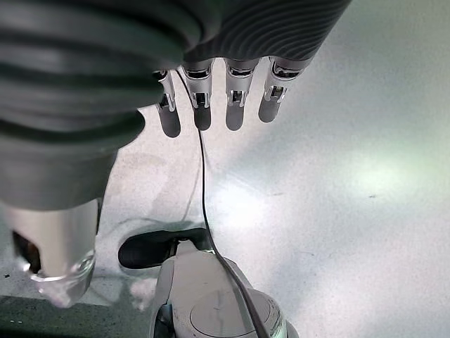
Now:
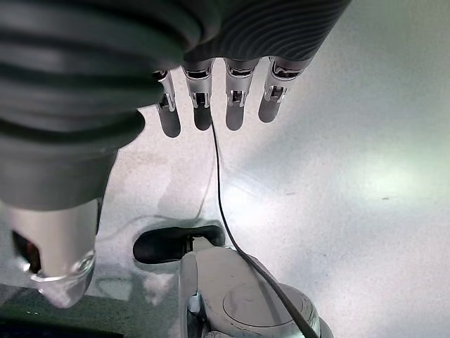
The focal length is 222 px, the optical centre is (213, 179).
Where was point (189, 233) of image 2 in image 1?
[175, 236]
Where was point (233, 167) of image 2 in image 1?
[220, 169]
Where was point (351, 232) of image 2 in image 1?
[339, 230]
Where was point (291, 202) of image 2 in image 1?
[278, 202]
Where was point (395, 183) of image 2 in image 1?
[381, 181]
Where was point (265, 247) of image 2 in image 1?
[253, 248]
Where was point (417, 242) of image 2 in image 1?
[404, 239]
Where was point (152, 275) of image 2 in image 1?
[138, 280]
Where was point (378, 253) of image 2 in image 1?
[366, 251]
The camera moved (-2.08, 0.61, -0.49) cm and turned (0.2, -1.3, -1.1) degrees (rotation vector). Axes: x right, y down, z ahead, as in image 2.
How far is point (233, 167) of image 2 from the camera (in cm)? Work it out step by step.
In image 1: (220, 169)
Lens distortion: small
Corrected for the turn = (220, 169) rotated by (-0.2, 1.3, 1.1) degrees = (225, 170)
Disparity in x = 225 - 233 = -8 px, too small to triangulate
Estimated depth ≈ 55.6 cm
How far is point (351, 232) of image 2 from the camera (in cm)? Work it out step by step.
In image 1: (339, 230)
Lens distortion: small
Corrected for the turn = (339, 230) rotated by (-0.2, 1.3, 1.1) degrees = (345, 234)
Disparity in x = 345 - 351 = -6 px, too small to triangulate
Estimated depth ≈ 59.5 cm
